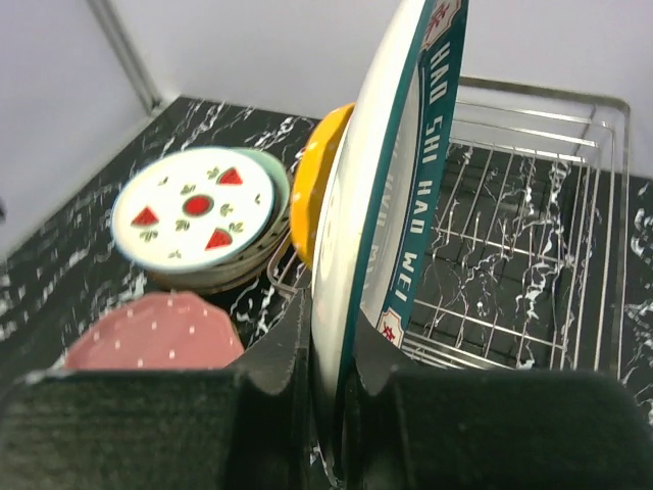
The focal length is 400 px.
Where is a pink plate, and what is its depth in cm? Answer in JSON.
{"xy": [164, 331], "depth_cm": 45.5}
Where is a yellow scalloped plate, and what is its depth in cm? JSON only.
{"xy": [311, 178], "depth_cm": 35.1}
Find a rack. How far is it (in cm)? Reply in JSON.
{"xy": [520, 291], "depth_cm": 47.1}
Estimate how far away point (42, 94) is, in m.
0.660
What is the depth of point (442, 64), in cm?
17.5
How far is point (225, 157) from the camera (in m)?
0.557
